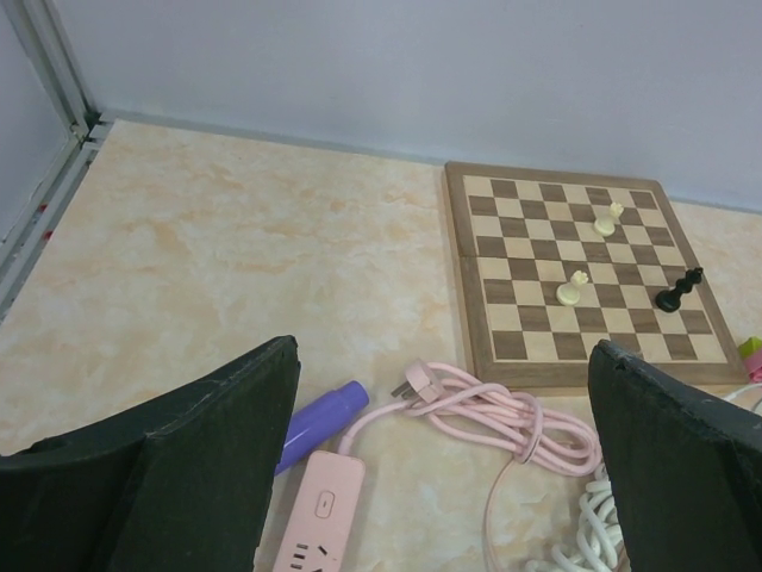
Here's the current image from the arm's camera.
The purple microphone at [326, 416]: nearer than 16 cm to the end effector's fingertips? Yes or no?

No

